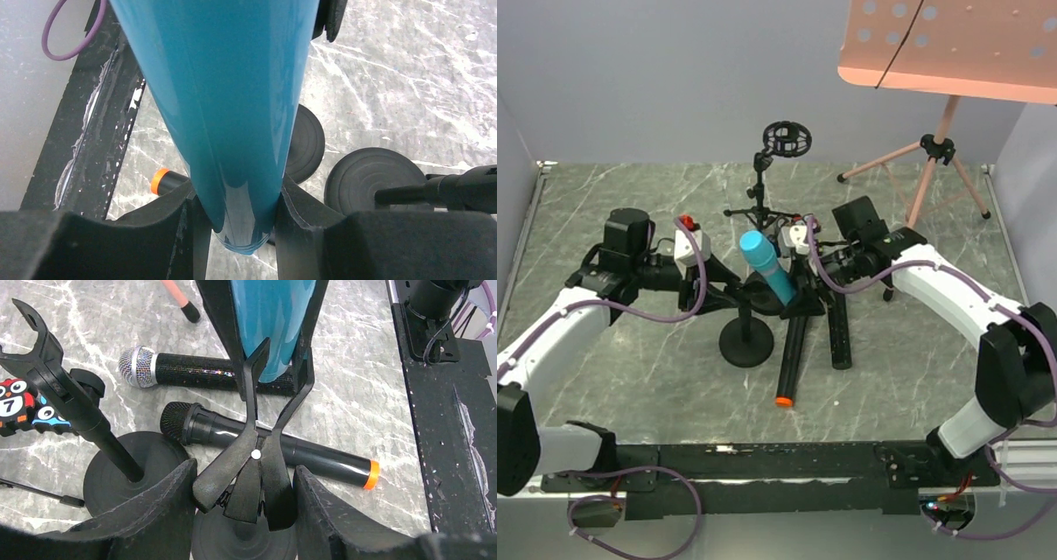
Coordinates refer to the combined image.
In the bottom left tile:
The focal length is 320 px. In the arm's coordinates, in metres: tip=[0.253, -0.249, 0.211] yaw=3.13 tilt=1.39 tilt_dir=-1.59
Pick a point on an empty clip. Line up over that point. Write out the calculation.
Empty clip: pixel (46, 365)
Going straight down, the gripper lands at: (248, 470)
Error right in the image: about -0.121 m
Error up in the image: about 0.067 m
Image right, in the arm's axes = (cos(yaw), sin(yaw)) = (cos(3.13), sin(3.13)) = (-1.000, 0.012)
Image up, in the arm's axes = (-sin(yaw), cos(yaw)) = (-0.012, -1.000)
Move = error right * image right + error up * image up = -0.121 * (-1.000, 0.012) + 0.067 * (-0.012, -1.000) = (0.120, -0.068) m
New position = tip + move = (0.253, -0.249) + (0.120, -0.068) = (0.373, -0.317) m
Distance to move = sqrt(0.120^2 + (-0.068)^2) = 0.138 m
Lined up already (within 0.02 m)? 0.138 >= 0.02, so no
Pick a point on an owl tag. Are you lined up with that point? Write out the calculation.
Owl tag: pixel (9, 402)
Going straight down, the gripper lands at: (248, 470)
Error right in the image: about -0.285 m
Error up in the image: about 0.149 m
Image right, in the arm's axes = (cos(yaw), sin(yaw)) = (cos(3.13), sin(3.13)) = (-1.000, 0.012)
Image up, in the arm's axes = (-sin(yaw), cos(yaw)) = (-0.012, -1.000)
Move = error right * image right + error up * image up = -0.285 * (-1.000, 0.012) + 0.149 * (-0.012, -1.000) = (0.283, -0.152) m
New position = tip + move = (0.253, -0.249) + (0.283, -0.152) = (0.536, -0.401) m
Distance to move = sqrt(0.283^2 + (-0.152)^2) = 0.321 m
Lined up (within 0.02 m)? 0.321 >= 0.02, so no
